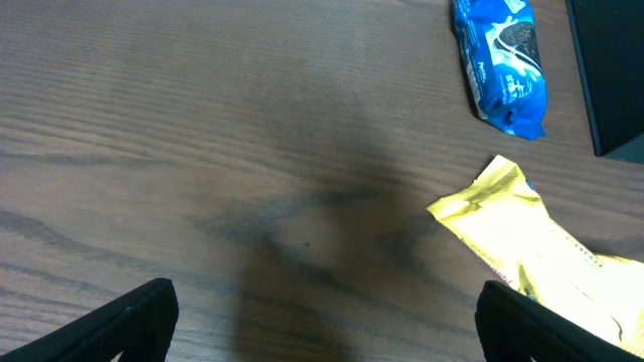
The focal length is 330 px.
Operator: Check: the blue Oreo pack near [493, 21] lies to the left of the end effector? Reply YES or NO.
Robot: NO.
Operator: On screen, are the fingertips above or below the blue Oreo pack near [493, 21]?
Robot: Below.
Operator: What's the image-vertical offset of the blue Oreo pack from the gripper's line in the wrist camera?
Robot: Up: 7.3 cm.
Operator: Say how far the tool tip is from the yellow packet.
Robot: About 15.3 cm.
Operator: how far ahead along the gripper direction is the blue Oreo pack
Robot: About 19.3 cm.
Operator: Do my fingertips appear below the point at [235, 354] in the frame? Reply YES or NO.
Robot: NO.
